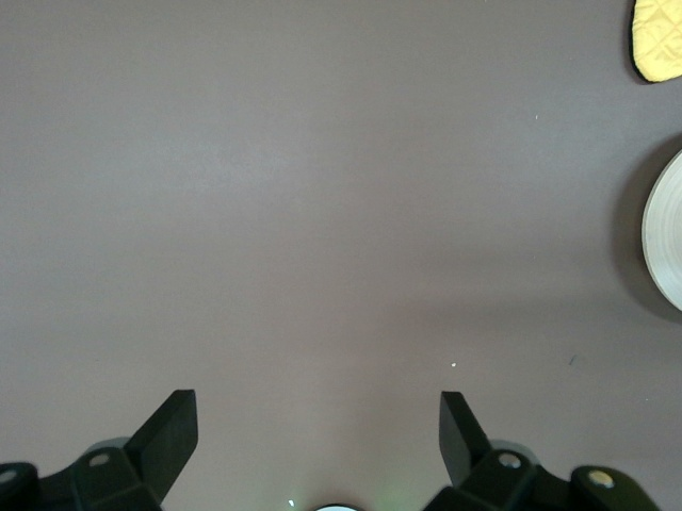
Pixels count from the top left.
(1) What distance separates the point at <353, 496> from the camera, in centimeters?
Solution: 69 cm or so.
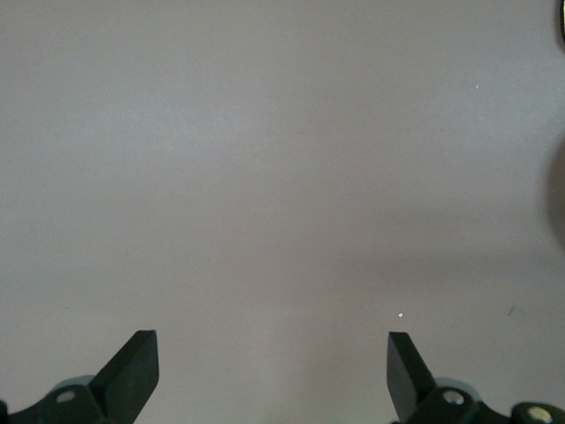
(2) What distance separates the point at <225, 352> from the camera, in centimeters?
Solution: 69 cm or so.
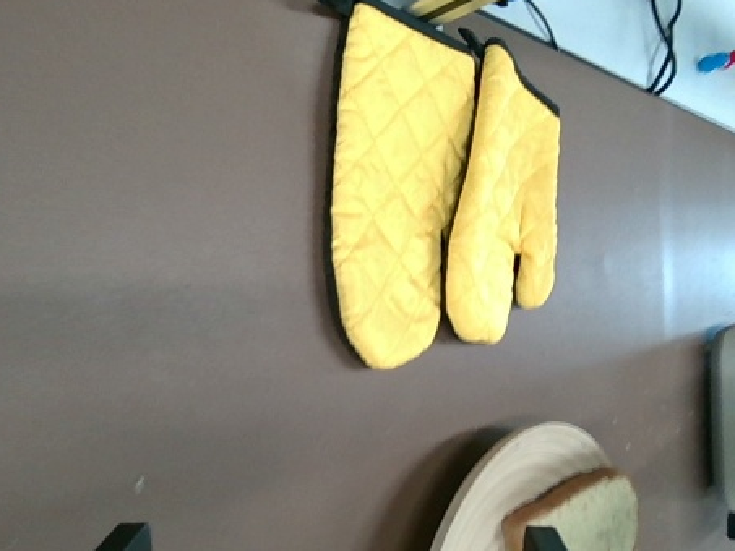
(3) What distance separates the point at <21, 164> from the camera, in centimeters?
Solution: 28 cm or so.
